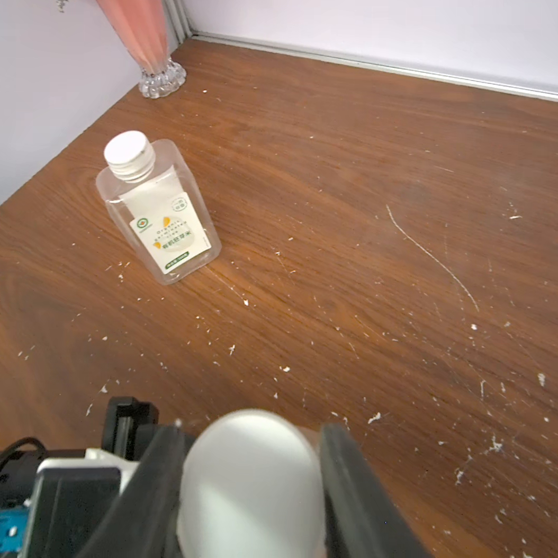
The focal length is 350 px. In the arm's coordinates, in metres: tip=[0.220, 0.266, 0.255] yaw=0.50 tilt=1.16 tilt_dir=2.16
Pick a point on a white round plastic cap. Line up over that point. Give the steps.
White round plastic cap: at (252, 497)
Spot straight below the gripper: (239, 445)
Gap right in the image: about 0.006 m
Gap up in the image: about -0.012 m
Image right, in the arm's axes = (cos(yaw), sin(yaw)) = (cos(0.50), sin(0.50)) = (0.878, 0.479)
Image up, in the arm's axes = (-sin(yaw), cos(yaw)) = (-0.479, 0.878)
Move = gap right * image right + gap up * image up = 0.006 * (0.878, 0.479) + (-0.012) * (-0.479, 0.878) = (0.011, -0.008) m
New position = tip + move = (0.220, 0.266) + (0.011, -0.008) = (0.231, 0.258) m
Distance to move = sqrt(0.011^2 + (-0.008)^2) = 0.014 m
Lined up before moving (within 0.02 m)? 0.014 < 0.02, so yes
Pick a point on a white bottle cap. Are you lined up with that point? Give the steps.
White bottle cap: at (129, 153)
Spot straight below the gripper: (239, 445)
Gap right in the image: about -0.109 m
Gap up in the image: about 0.227 m
Image right, in the arm's axes = (cos(yaw), sin(yaw)) = (cos(0.50), sin(0.50)) = (0.878, 0.479)
Image up, in the arm's axes = (-sin(yaw), cos(yaw)) = (-0.479, 0.878)
Move = gap right * image right + gap up * image up = -0.109 * (0.878, 0.479) + 0.227 * (-0.479, 0.878) = (-0.204, 0.147) m
New position = tip + move = (0.220, 0.266) + (-0.204, 0.147) = (0.016, 0.413) m
Distance to move = sqrt((-0.204)^2 + 0.147^2) = 0.251 m
Lined up (within 0.02 m)? 0.251 >= 0.02, so no
